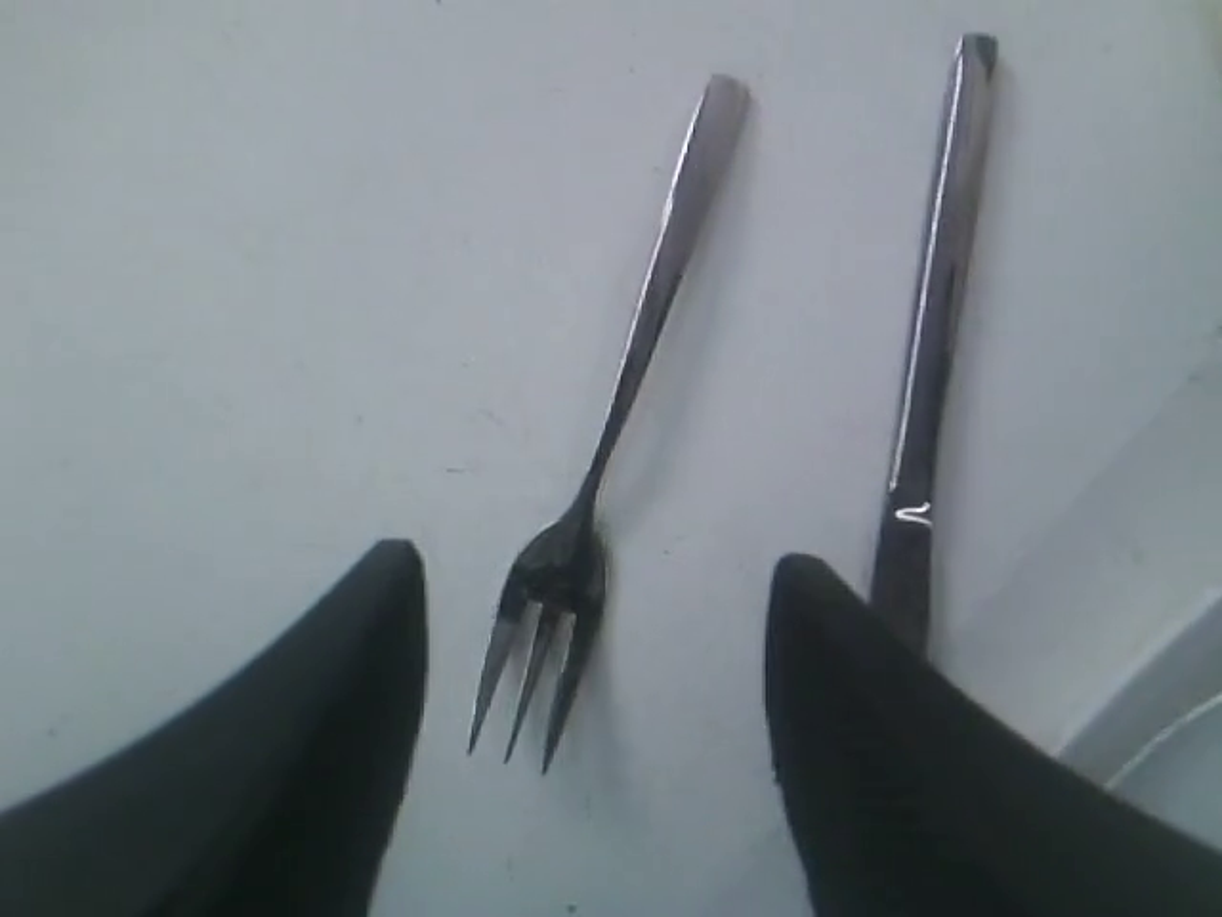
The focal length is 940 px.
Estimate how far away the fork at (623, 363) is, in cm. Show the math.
Real size ≈ 16.9 cm
Endpoints: (505, 758), (708, 81)
Size in the image = √((708 − 505)² + (758 − 81)²) = 707 px
Distance = focal length × real size ÷ size in the image = 940 × 16.9 ÷ 707 = 22.5 cm
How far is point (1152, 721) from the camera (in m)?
0.222
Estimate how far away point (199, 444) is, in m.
0.224
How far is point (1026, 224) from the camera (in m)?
0.233
